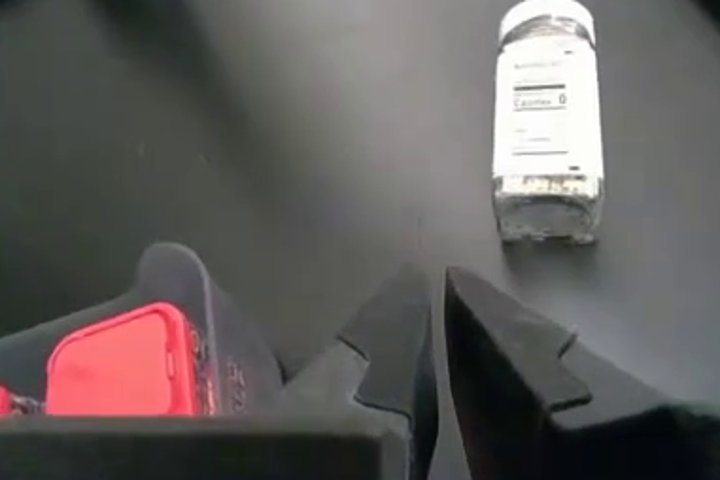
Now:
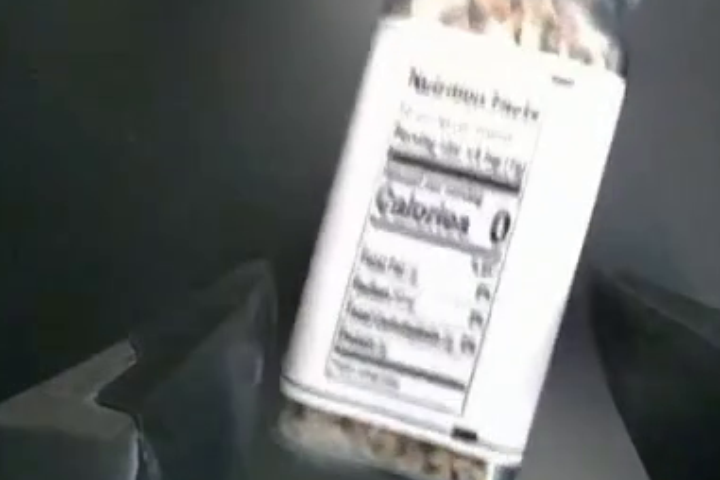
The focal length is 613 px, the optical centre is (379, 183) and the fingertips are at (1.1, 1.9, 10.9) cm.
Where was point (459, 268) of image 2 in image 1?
[552, 115]
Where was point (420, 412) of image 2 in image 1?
[552, 165]
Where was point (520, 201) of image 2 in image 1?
[566, 89]
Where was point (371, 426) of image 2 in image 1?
[534, 176]
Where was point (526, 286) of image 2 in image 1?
[580, 114]
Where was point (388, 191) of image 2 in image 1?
[517, 100]
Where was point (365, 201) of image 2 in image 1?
[510, 105]
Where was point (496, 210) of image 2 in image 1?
[559, 94]
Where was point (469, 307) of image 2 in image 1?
[560, 126]
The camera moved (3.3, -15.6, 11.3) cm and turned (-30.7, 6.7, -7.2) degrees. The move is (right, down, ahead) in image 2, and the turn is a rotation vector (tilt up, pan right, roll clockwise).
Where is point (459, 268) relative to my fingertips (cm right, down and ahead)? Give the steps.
Same point in image 1: (552, 115)
Lens distortion: small
With the camera's turn undone = (552, 115) rotated by (30.7, -6.7, 7.2) degrees = (537, -244)
Disparity in y = -244 - 268 = -512 px
Pixels from centre = -244 - 183 = -427 px
Depth = (focal length · move down - pixels from centre · move ahead) / disparity = (613 · (-15.6) - (-427) · 11.3) / (-512) = (-9562.8 - (-4825.1)) / (-512) = -4737.7 / (-512) = 9.3 cm
Right of the camera = (x - centre x) · depth / focal length = (459 - 379) · 9.3 / 613 = 1.2 cm
Down from the camera = (y - centre y) · depth / focal length = (268 - 183) · 9.3 / 613 = 1.3 cm
From the fingertips = (right, down, depth) - fingertips = (1.2, 1.3, 9.3) - (1.1, 1.9, 10.9) = (0.1, -0.6, -1.6) cm
If I closed now, would that point be between the fingertips? maybe
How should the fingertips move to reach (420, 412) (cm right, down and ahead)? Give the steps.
Same point in image 1: (552, 165)
Lens distortion: small
With the camera's turn undone = (552, 165) rotated by (30.7, -6.7, 7.2) degrees = (522, -176)
Disparity in y = -176 - 412 = -588 px
Pixels from centre = -176 - 183 = -359 px
Depth = (focal length · move down - pixels from centre · move ahead) / disparity = (613 · (-15.6) - (-359) · 11.3) / (-588) = (-9562.8 - (-4056.7)) / (-588) = -5506.1 / (-588) = 9.4 cm
Right of the camera = (x - centre x) · depth / focal length = (420 - 379) · 9.4 / 613 = 0.6 cm
Down from the camera = (y - centre y) · depth / focal length = (412 - 183) · 9.4 / 613 = 3.5 cm
From the fingertips = (right, down, depth) - fingertips = (0.6, 3.5, 9.4) - (1.1, 1.9, 10.9) = (-0.5, 1.6, -1.5) cm
If I closed now, would that point be between the fingertips? maybe
